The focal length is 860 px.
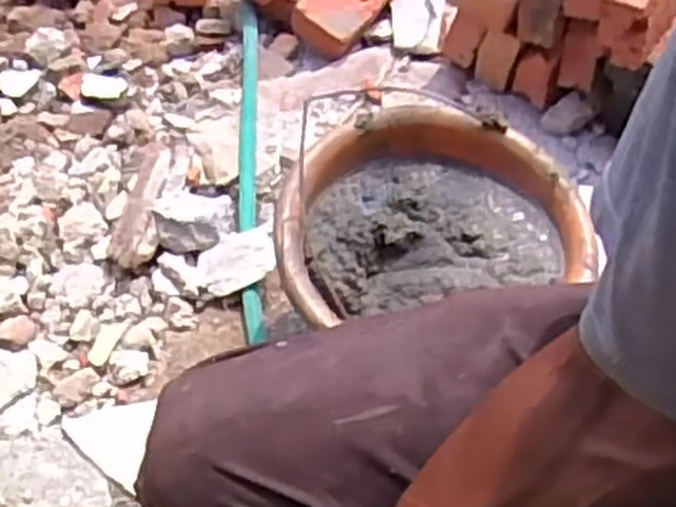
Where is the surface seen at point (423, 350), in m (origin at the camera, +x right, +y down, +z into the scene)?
(0.048, 0.056, 0.510)

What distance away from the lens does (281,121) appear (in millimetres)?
1024

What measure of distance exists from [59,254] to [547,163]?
1.687ft

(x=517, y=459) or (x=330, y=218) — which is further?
(x=330, y=218)

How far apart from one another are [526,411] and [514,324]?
105 millimetres

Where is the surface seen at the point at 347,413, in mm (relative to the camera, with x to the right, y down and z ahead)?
(4, 90, 496)

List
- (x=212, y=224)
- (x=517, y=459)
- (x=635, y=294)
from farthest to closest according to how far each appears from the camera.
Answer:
(x=212, y=224) > (x=517, y=459) > (x=635, y=294)

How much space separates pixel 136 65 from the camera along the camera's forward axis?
44.50 inches

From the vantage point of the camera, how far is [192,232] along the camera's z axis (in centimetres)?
87.4

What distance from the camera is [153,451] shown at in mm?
516

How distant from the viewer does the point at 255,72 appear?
1053mm

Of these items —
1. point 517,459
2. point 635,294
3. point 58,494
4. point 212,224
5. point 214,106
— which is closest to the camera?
point 635,294

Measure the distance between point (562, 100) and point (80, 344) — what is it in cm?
59.3

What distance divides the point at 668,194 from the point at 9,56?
101.5 cm

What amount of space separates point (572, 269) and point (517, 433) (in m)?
0.354

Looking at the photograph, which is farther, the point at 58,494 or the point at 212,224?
the point at 212,224

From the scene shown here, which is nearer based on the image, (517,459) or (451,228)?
(517,459)

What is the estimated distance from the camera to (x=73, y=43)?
1149mm

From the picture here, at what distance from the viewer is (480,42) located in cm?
102.0

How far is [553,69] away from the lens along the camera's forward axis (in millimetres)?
982

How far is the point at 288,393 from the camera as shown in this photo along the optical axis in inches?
19.93

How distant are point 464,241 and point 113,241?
0.383m

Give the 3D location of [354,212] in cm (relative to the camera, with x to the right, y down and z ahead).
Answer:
(1.3, -3.6, 76.7)
